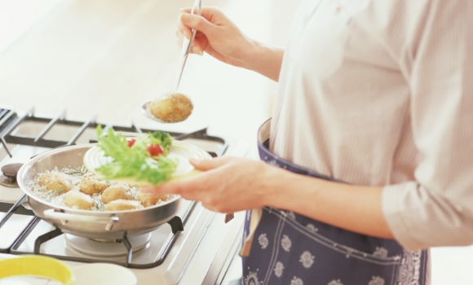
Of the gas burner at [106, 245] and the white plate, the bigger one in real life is the white plate.
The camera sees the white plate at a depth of 5 ft.
